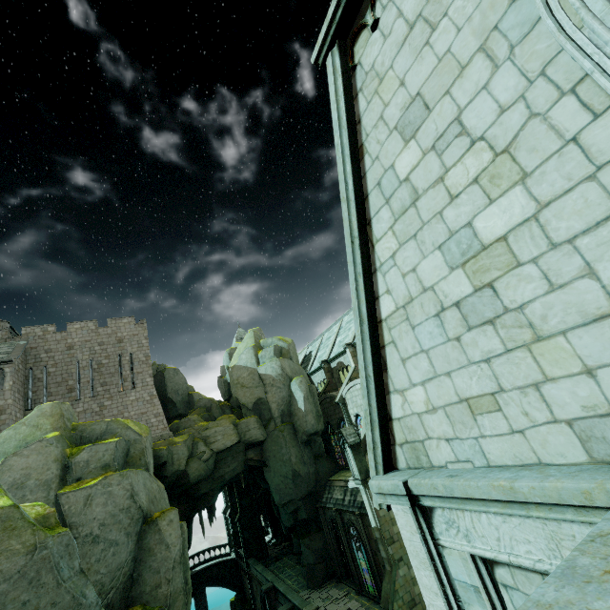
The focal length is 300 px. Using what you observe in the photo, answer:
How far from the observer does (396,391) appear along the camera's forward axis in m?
4.28

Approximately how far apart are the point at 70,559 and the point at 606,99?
1443cm

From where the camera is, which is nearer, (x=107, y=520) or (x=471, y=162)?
(x=471, y=162)

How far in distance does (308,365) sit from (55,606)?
126 ft

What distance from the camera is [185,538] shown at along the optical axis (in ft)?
55.9

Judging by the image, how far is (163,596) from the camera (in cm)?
1409

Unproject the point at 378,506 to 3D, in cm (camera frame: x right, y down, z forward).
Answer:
(110, 299, 453)

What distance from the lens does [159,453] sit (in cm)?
2039

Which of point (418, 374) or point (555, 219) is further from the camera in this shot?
point (418, 374)

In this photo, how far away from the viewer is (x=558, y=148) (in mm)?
2455

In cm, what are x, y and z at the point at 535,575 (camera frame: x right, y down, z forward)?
(213, 251, 283)

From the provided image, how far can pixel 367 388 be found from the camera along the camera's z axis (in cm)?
452

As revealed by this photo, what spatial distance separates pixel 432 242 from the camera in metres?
3.56

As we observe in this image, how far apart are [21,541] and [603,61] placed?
14009 mm

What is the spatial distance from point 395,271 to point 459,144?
1582 millimetres

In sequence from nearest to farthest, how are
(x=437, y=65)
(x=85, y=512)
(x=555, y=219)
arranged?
1. (x=555, y=219)
2. (x=437, y=65)
3. (x=85, y=512)

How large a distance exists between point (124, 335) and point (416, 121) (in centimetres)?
3296

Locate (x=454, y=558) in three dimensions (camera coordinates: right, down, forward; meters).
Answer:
(1.69, 2.86, 3.45)

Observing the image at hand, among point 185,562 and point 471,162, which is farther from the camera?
point 185,562

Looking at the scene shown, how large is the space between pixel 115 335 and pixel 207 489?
54.5 feet

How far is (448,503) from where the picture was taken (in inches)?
132

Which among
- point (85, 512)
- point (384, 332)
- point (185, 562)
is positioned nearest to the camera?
point (384, 332)

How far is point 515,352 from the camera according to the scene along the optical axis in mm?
2875
